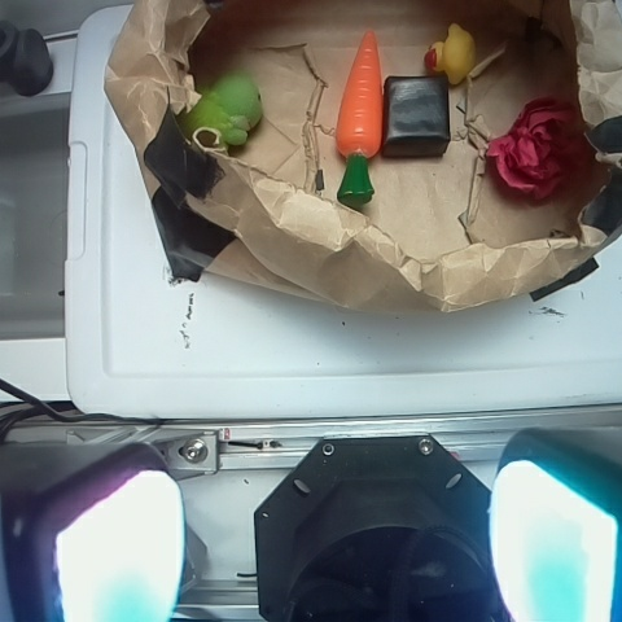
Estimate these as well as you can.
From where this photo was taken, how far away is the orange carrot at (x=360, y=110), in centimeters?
about 27.0 cm
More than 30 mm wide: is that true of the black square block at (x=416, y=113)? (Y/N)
Y
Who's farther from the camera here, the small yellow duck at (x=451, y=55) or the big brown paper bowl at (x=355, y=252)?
the small yellow duck
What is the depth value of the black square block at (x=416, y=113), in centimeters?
about 27.2 cm
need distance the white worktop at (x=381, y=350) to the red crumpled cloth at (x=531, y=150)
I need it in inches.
about 6.2 in
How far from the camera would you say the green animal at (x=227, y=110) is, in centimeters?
about 26.1 cm
